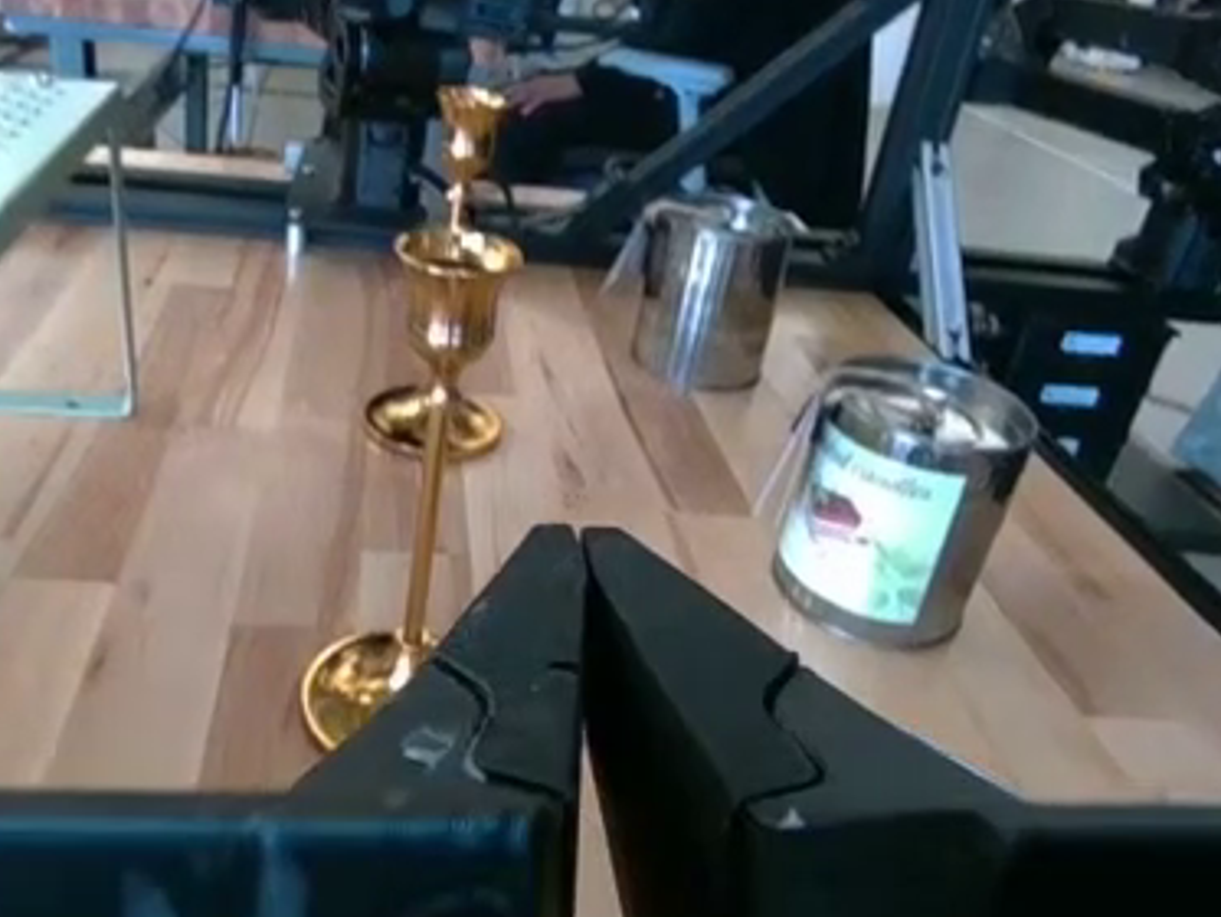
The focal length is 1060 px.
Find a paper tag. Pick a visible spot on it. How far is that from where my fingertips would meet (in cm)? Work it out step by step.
Where the fingertips would meet: at (579, 598), depth ≈ 11.0 cm
Paper tag: at (872, 515), depth ≈ 39.2 cm
Ahead = object depth - fingertip depth = 39.2 - 11.0 = 28.2 cm
Right of the fingertips ≈ 13.5 cm
Down from the fingertips ≈ 1.9 cm
Straight-line distance = sqrt(ahead^2 + right^2 + down^2) = sqrt(28.2^2 + 13.5^2 + 1.9^2) = 31.3 cm
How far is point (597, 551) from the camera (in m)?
0.098
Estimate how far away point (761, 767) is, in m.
0.061
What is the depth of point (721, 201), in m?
0.609
